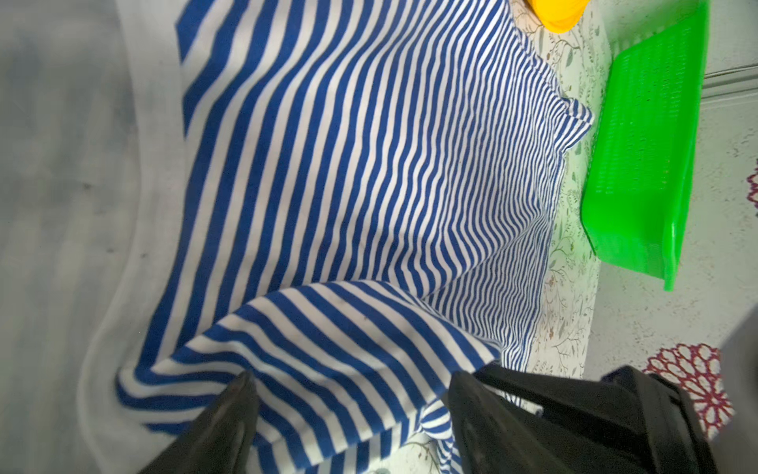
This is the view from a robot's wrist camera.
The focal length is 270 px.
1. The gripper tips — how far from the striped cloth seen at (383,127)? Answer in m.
0.114 meters.
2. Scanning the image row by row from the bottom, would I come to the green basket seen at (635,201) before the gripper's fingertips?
No.
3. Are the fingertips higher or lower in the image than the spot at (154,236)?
In the image, the fingertips appear lower than the spot at (154,236).
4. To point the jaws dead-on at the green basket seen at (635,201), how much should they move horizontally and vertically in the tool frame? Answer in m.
It's 0.353 meters right and 0.031 meters down in the gripper's frame.
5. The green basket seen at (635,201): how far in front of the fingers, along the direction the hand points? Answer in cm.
26.1 centimeters along the approach axis.
